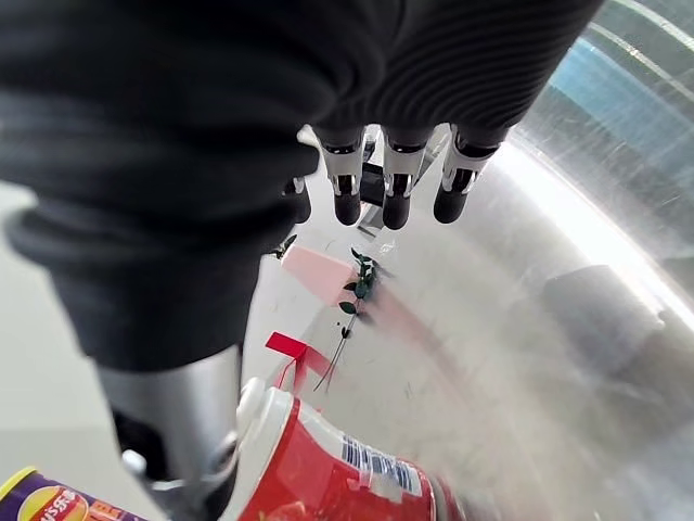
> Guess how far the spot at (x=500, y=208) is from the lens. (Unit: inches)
~9.9 inches.
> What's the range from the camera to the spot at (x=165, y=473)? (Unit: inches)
~2.8 inches.
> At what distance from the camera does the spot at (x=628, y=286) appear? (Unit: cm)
~13.7 centimeters.
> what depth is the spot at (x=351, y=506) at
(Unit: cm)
~12.6 centimeters.
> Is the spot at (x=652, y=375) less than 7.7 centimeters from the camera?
No.
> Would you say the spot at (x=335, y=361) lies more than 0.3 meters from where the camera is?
Yes.
